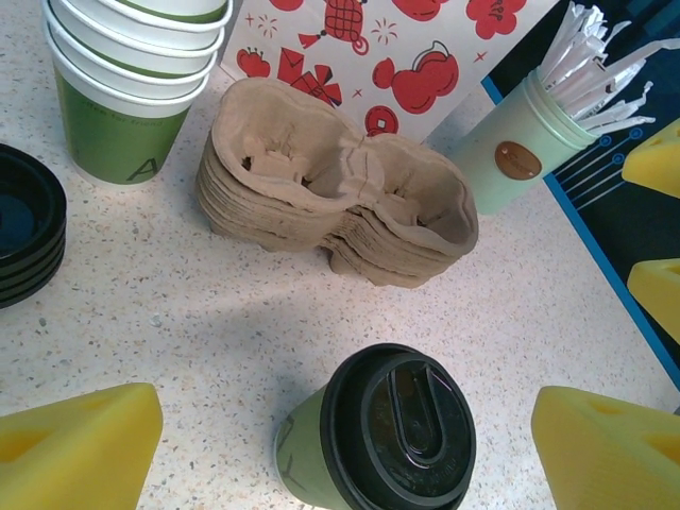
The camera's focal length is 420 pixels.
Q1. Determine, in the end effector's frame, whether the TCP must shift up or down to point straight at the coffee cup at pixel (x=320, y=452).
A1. Down.

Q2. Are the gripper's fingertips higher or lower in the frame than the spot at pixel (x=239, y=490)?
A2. Higher.

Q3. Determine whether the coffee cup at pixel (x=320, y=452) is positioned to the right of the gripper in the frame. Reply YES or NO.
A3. NO.

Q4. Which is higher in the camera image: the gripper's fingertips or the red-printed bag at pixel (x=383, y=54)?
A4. The red-printed bag at pixel (x=383, y=54).

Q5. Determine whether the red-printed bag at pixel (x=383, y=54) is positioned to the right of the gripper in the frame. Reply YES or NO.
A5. YES.

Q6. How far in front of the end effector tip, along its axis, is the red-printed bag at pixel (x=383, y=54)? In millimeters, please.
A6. 329 mm.

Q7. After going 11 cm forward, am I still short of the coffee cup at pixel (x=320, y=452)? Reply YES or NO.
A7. NO.

